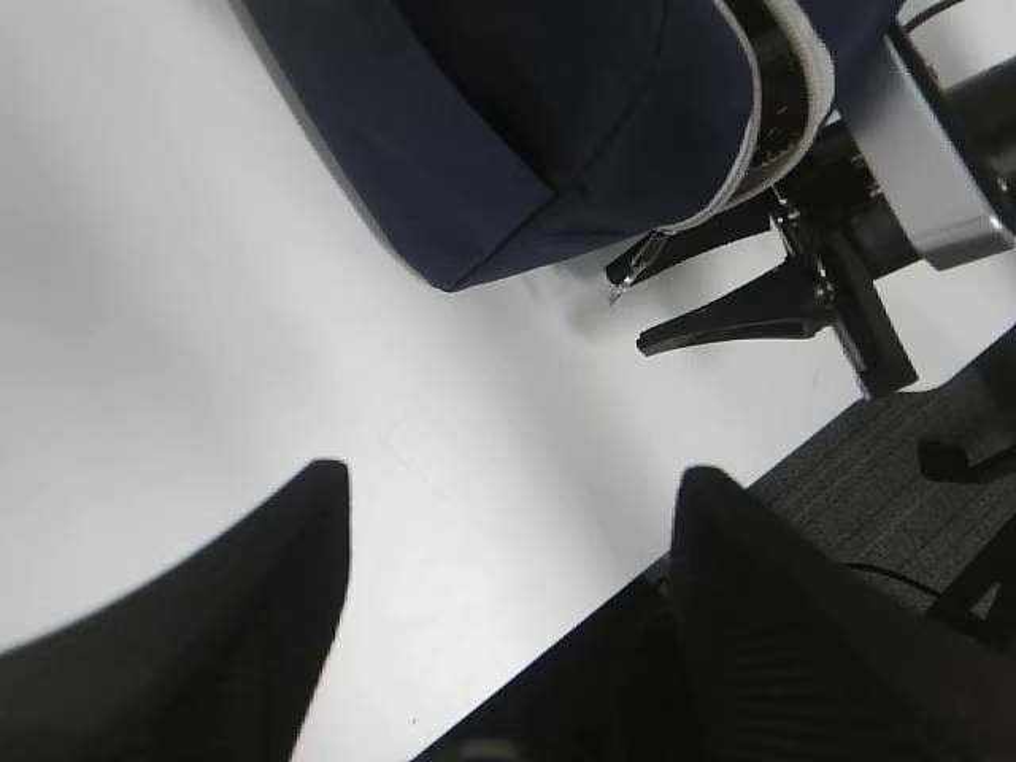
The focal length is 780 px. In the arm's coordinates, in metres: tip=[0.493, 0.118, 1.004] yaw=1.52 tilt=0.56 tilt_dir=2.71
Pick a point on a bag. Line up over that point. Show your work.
Bag: pixel (513, 135)
Going straight down, the gripper lands at: (396, 513)
Offset right in the picture ≈ 0.023 m
Offset up in the picture ≈ 0.122 m
Picture right, in the arm's axes = (cos(yaw), sin(yaw)) = (cos(1.52), sin(1.52)) = (0.051, 0.999)
Picture up, in the arm's axes = (-sin(yaw), cos(yaw)) = (-0.999, 0.051)
Move = offset right * picture right + offset up * picture up = 0.023 * (0.051, 0.999) + 0.122 * (-0.999, 0.051) = (-0.121, 0.029) m
Target = tip + move = (0.493, 0.118) + (-0.121, 0.029) = (0.372, 0.147) m
Length of the move = sqrt((-0.121)^2 + 0.029^2) = 0.124 m
Lined up already (within 0.02 m)? 0.124 >= 0.02, so no
